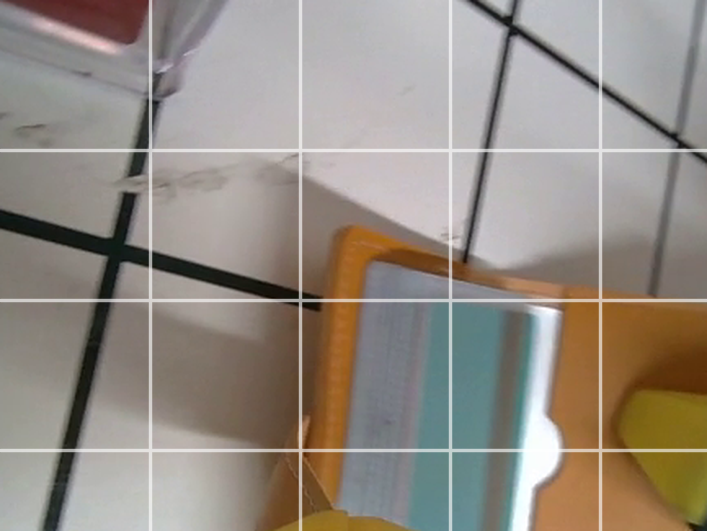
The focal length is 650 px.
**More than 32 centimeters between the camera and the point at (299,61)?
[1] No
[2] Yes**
[1]

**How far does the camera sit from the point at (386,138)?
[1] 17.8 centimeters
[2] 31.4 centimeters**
[1]

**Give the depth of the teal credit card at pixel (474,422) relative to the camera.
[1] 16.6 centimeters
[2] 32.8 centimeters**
[1]

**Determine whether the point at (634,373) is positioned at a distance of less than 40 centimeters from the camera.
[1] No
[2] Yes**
[2]

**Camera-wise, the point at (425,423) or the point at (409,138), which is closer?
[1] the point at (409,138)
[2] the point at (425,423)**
[2]

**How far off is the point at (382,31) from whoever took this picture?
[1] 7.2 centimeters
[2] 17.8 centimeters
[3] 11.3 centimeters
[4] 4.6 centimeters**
[2]

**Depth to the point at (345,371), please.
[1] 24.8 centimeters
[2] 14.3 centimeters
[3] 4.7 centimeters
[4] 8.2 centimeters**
[2]

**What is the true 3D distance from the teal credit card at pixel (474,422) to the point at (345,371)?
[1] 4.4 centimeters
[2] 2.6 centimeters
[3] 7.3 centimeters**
[1]

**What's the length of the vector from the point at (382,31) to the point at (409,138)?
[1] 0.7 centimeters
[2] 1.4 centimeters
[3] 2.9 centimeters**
[3]

